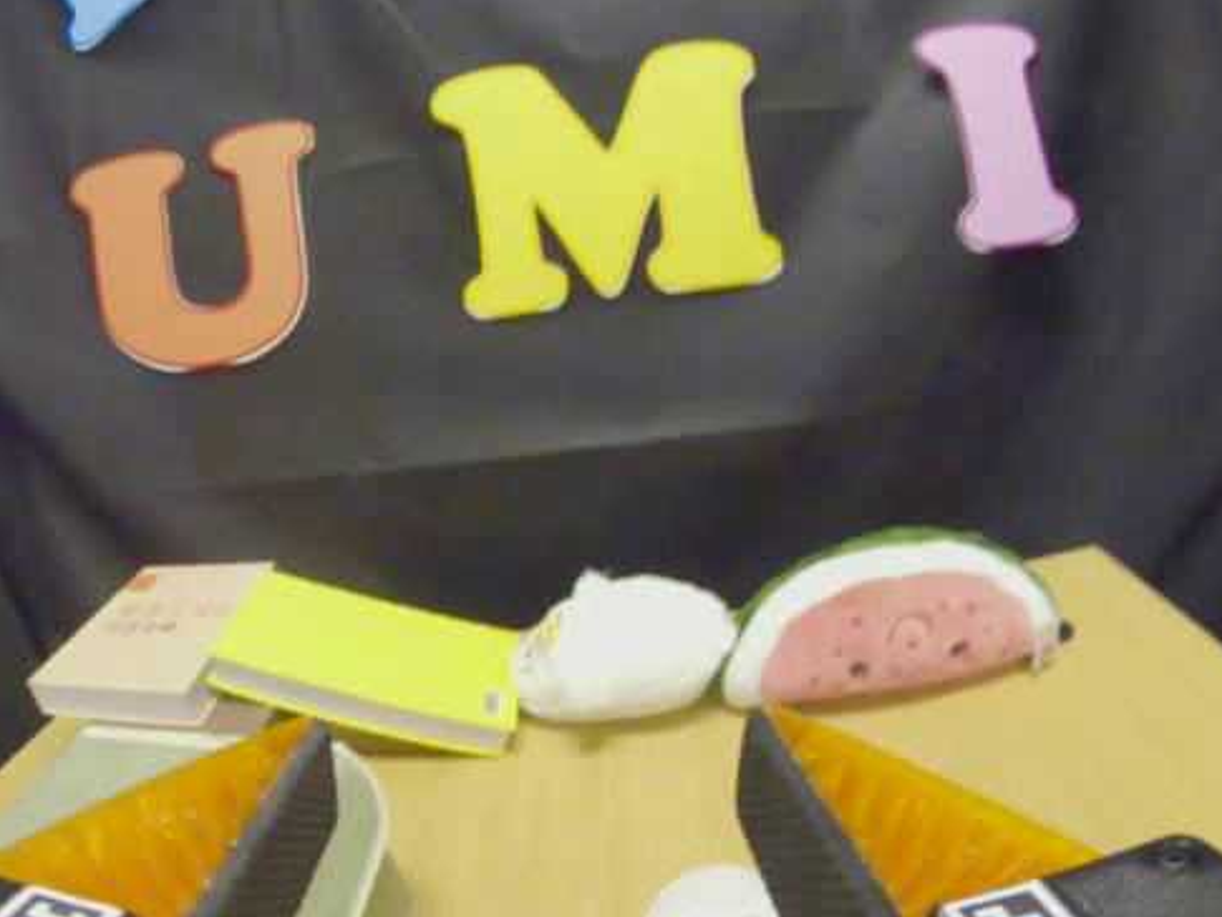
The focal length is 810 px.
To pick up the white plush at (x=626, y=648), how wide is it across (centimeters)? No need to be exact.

17 centimeters

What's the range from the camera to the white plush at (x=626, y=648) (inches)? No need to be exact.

24 inches

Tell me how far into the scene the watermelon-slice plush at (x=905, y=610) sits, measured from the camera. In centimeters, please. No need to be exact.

57 centimeters

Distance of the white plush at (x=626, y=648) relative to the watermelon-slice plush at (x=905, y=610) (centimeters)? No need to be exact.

22 centimeters

